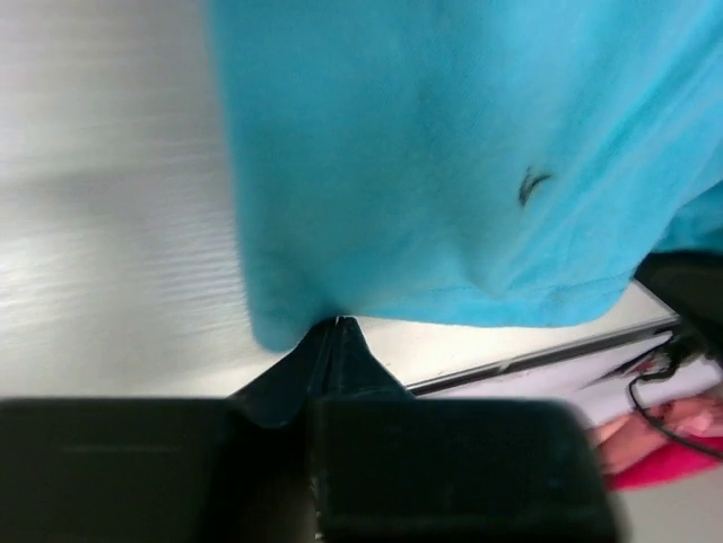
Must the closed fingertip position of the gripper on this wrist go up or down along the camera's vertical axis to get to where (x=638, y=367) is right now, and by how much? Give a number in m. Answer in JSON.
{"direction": "down", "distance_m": 0.060}

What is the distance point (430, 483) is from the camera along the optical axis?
0.099 feet

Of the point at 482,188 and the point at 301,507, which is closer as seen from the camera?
the point at 301,507

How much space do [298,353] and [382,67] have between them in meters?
0.065

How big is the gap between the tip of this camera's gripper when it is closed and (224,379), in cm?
5.9

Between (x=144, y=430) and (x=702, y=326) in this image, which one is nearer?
(x=144, y=430)

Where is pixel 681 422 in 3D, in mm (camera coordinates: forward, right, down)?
(601, 451, 201)

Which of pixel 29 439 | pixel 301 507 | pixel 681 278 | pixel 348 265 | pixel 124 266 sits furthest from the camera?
pixel 681 278

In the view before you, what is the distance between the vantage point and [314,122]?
0.285ft

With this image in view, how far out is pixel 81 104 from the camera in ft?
0.243

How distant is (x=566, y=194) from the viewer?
0.386 feet

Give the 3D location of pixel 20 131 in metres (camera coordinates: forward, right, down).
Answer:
(0.075, -0.056, -0.024)

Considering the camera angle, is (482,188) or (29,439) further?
(482,188)

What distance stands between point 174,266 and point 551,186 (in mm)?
99

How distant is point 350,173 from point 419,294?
61 mm

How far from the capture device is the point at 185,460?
32 mm

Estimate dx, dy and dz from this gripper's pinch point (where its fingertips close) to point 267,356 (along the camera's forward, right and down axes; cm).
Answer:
(1.9, -2.7, 1.4)

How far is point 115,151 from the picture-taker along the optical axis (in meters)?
0.082

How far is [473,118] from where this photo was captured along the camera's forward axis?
93 mm

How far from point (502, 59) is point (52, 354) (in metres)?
0.141

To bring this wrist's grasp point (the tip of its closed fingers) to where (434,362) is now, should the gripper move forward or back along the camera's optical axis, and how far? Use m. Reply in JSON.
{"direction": "forward", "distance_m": 0.077}

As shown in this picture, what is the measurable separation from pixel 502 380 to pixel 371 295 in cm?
16.3

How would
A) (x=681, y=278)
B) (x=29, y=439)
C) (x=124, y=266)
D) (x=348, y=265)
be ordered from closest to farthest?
1. (x=29, y=439)
2. (x=124, y=266)
3. (x=348, y=265)
4. (x=681, y=278)

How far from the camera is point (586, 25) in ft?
0.272

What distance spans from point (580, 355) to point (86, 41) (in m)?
0.294

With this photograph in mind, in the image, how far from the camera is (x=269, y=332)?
150 mm

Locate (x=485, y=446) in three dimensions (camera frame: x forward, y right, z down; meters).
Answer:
(0.032, 0.010, 0.012)
